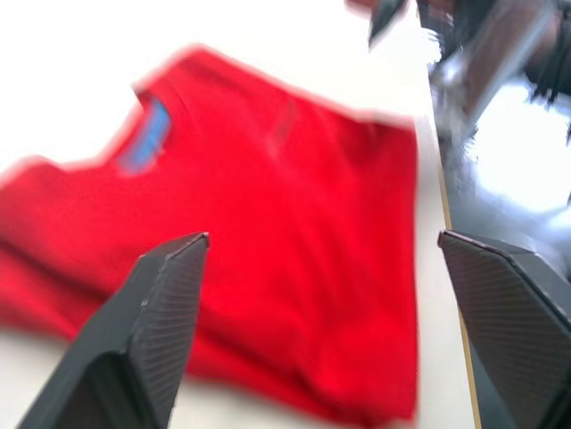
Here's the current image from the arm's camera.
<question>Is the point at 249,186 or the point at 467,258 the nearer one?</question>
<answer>The point at 467,258</answer>
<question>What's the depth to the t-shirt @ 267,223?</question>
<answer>213 mm</answer>
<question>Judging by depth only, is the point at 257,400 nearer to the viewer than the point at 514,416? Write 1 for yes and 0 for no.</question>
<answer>0</answer>
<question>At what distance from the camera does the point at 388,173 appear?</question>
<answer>265 mm</answer>
